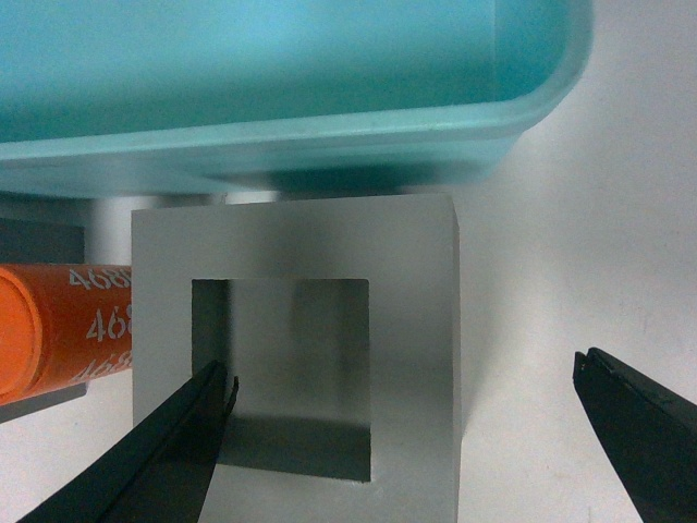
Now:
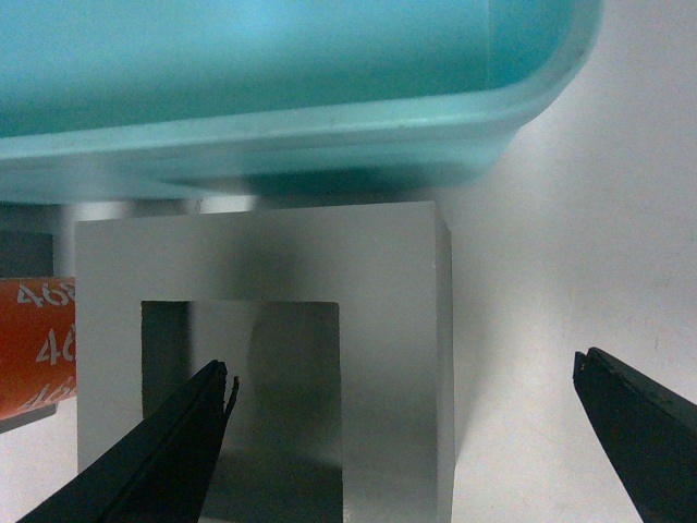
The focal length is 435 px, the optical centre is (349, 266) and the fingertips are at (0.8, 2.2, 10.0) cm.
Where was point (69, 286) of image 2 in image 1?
[109, 271]
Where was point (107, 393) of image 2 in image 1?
[160, 360]
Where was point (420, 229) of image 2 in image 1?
[439, 216]
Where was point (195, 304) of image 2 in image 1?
[239, 282]
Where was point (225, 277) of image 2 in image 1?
[267, 258]
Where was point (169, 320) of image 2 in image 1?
[216, 296]
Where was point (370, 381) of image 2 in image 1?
[396, 349]
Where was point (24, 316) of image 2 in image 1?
[75, 297]
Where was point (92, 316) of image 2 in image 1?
[147, 293]
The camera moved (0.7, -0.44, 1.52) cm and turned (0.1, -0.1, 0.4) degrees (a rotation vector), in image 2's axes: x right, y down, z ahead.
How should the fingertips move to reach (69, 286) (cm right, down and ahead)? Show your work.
Same point in image 1: (109, 271)
Lens distortion: small
Corrected for the turn = (109, 271) rotated by (-0.1, 0.1, -0.4) degrees = (110, 273)
Disparity in x = 110 - 69 = 41 px
Pixels from centre = 110 - 349 = -239 px
Depth = (focal length * move right - pixels from centre * move ahead) / disparity = (435 * 0.7 - (-239) * 1.52) / 41 = (304.5 - (-363.28)) / 41 = 667.78 / 41 = 16.3 cm
Right of the camera = (x - centre x) * depth / focal length = (69 - 349) * 16.3 / 435 = -10.5 cm
Down from the camera = (y - centre y) * depth / focal length = (286 - 266) * 16.3 / 435 = 0.7 cm
Offset = (right, down, depth) - fingertips = (-10.5, 0.7, 16.3) - (0.8, 2.2, 10.0) = (-11.3, -1.5, 6.3) cm
Between the fingers? no
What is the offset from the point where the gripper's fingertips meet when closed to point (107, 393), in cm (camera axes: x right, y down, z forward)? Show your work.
Same point in image 1: (160, 360)
Lens distortion: small
Corrected for the turn = (160, 360) rotated by (-0.1, 0.1, -0.4) degrees = (161, 362)
Disparity in x = 161 - 107 = 54 px
Pixels from centre = 161 - 349 = -188 px
Depth = (focal length * move right - pixels from centre * move ahead) / disparity = (435 * 0.7 - (-188) * 1.52) / 54 = (304.5 - (-285.76)) / 54 = 590.26 / 54 = 10.9 cm
Right of the camera = (x - centre x) * depth / focal length = (107 - 349) * 10.9 / 435 = -6.1 cm
Down from the camera = (y - centre y) * depth / focal length = (393 - 266) * 10.9 / 435 = 3.2 cm
Offset = (right, down, depth) - fingertips = (-6.1, 3.2, 10.9) - (0.8, 2.2, 10.0) = (-6.9, 1.0, 0.9) cm
Between the fingers? no
